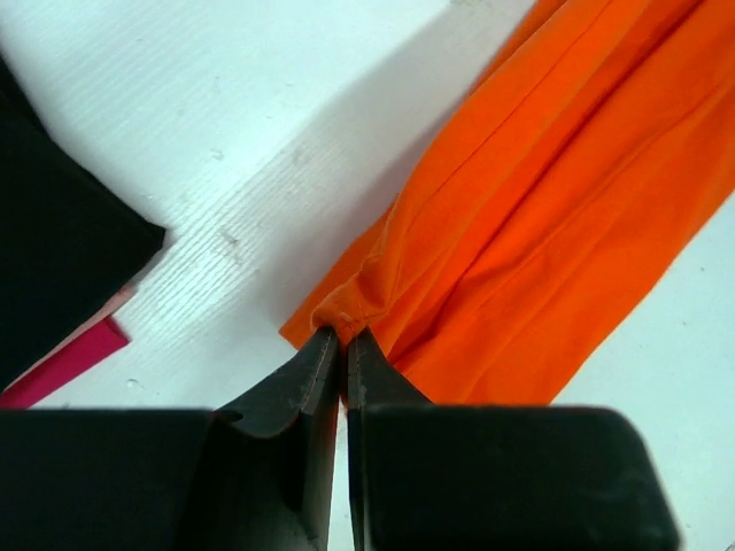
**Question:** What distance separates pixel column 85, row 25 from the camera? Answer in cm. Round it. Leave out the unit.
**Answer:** 22

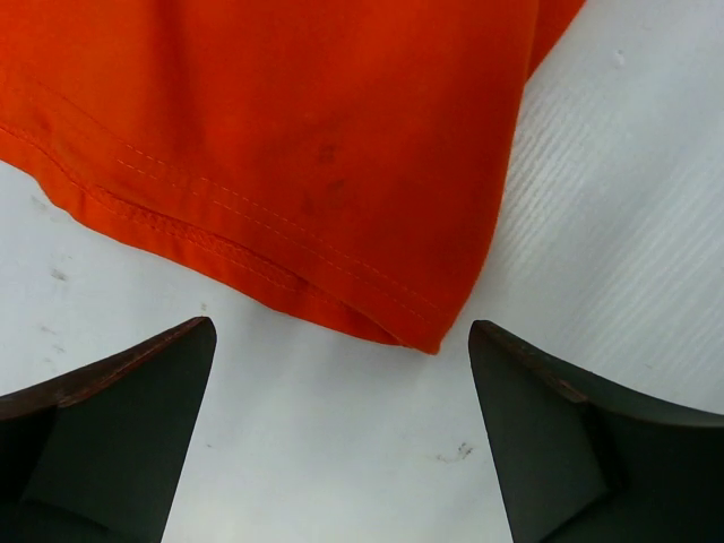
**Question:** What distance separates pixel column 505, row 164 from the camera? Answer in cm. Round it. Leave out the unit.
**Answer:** 15

